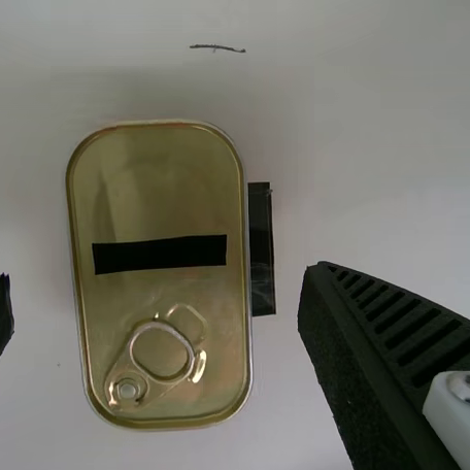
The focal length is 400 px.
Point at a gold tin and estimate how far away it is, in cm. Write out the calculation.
Position in the image: (165, 332)
Opposite edges: (74, 280), (247, 270)
Span in pixels = sqrt((247 - 74)^2 + (280 - 270)^2) = 173 px
Actual span: about 5.3 cm
Depth = focal length * actual span / span in pixels = 400 * 5.3 / 173 = 12.3 cm
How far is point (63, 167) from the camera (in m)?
0.168
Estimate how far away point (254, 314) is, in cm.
18.0
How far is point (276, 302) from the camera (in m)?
0.179
